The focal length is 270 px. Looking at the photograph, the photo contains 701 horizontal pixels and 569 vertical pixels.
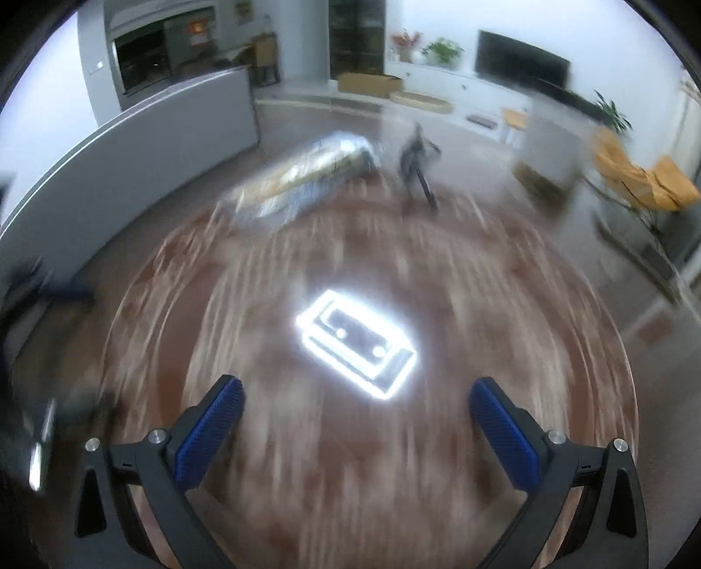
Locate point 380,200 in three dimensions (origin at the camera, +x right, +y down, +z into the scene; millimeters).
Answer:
(20, -75, 194)

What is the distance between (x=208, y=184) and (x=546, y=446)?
0.30m

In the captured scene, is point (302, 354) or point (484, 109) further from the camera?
point (484, 109)

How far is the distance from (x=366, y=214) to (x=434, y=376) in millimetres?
119

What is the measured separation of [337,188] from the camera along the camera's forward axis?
7.97 inches

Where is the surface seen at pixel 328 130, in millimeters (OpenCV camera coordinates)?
(-30, -207, 284)

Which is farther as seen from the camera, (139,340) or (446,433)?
(139,340)

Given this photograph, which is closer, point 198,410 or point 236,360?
point 198,410

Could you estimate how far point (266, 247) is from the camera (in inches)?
6.54

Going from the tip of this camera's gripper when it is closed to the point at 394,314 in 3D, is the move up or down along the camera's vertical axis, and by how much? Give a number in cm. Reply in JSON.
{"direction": "up", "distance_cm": 2.9}

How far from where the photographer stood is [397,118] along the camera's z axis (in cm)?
31.5

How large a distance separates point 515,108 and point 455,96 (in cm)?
58.2

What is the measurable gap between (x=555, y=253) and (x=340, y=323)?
177mm

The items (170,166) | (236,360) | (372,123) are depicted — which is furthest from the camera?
(372,123)

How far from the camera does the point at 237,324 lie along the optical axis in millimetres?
135

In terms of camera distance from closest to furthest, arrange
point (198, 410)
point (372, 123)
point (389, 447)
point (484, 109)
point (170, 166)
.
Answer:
point (198, 410) < point (389, 447) < point (170, 166) < point (372, 123) < point (484, 109)

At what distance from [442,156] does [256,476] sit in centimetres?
30.3

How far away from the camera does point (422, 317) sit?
0.451ft

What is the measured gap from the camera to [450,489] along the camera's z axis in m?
0.09

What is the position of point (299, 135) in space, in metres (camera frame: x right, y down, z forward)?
(-0.064, -0.196, 0.276)

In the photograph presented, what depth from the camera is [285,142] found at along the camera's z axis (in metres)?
0.26

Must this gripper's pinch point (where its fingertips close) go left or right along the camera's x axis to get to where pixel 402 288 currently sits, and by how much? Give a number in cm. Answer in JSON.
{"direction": "right", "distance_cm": 2.6}

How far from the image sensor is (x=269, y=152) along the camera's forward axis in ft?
0.83

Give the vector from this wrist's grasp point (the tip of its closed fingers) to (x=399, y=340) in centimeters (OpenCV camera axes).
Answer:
(2.2, -1.6, 0.1)

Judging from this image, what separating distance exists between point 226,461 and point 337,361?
0.07 m

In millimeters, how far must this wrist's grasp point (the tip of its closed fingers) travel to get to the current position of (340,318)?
29

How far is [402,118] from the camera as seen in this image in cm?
31.7
